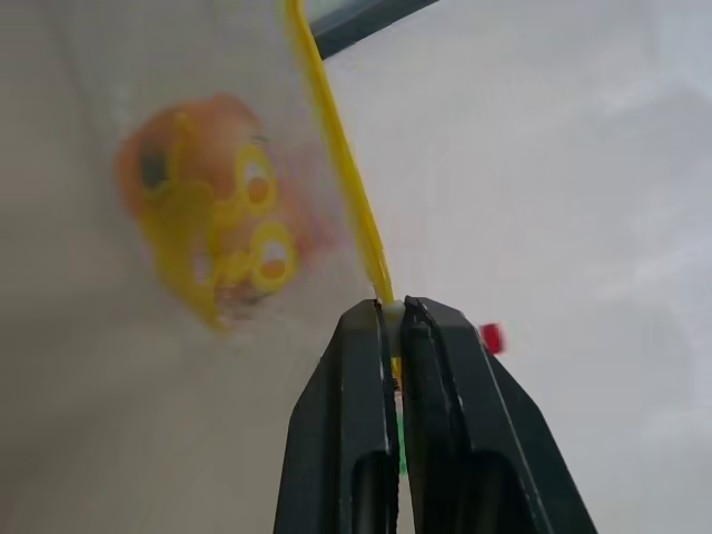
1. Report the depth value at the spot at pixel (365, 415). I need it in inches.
2.4
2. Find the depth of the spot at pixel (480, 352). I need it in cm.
7.1
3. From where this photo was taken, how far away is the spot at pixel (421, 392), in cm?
6.8
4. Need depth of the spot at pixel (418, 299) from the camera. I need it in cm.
8.8
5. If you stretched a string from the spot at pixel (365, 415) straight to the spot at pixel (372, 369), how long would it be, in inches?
0.3
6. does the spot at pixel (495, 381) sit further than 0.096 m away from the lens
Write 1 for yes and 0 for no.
0
